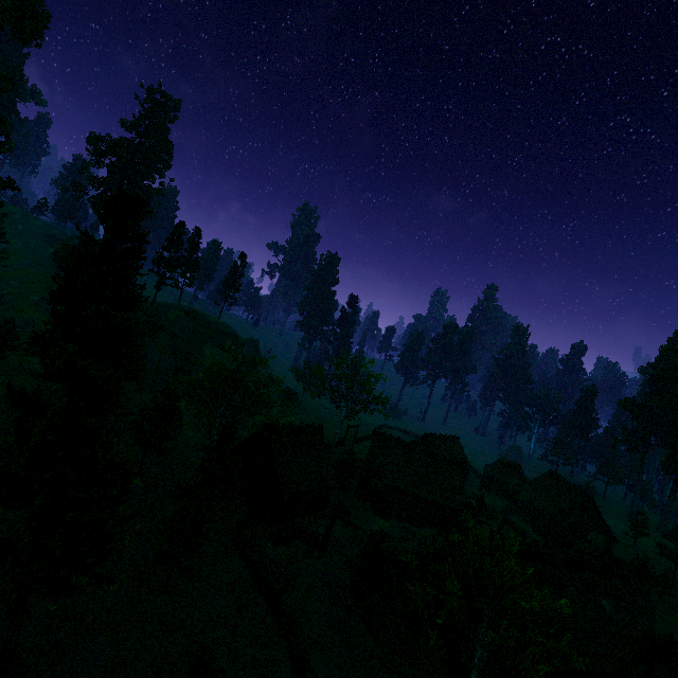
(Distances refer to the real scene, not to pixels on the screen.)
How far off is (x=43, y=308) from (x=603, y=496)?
369 feet

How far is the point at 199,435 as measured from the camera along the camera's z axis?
45531 millimetres

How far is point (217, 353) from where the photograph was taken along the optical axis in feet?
226

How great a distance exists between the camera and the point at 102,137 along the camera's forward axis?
60.2m

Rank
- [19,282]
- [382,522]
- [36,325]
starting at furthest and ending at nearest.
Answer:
[19,282] > [36,325] > [382,522]

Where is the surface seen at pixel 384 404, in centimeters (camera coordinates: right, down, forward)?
(651, 942, 4900)

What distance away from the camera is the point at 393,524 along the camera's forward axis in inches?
1513

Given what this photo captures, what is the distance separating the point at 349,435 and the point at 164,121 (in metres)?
77.4

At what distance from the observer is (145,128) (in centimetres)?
6769

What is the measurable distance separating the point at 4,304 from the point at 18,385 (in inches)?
789

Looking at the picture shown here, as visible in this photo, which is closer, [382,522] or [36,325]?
[382,522]

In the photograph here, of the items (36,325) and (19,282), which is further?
(19,282)

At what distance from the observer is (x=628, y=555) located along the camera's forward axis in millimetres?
50500

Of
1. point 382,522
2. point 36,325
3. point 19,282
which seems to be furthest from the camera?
point 19,282

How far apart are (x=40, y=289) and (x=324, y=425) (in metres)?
53.8

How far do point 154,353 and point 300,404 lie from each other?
31810mm

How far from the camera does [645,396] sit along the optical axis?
236 feet

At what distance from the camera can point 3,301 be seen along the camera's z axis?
163 ft

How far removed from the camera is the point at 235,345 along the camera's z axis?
7244 centimetres

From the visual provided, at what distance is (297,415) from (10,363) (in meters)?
43.4

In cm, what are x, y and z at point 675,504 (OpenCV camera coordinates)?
(7218, 3558, 7275)

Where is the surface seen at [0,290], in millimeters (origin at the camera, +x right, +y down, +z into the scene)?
(-50858, -7243, 50938)
